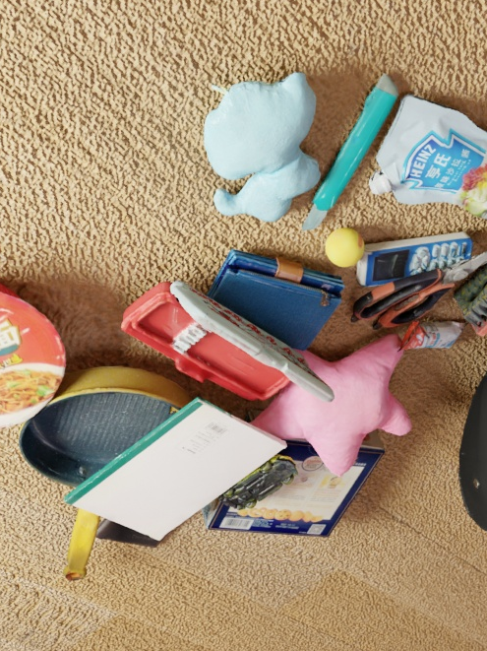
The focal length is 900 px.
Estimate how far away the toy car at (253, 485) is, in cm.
106.9
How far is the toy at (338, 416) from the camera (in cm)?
104.8
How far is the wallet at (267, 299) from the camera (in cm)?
95.6
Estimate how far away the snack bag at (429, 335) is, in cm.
104.3
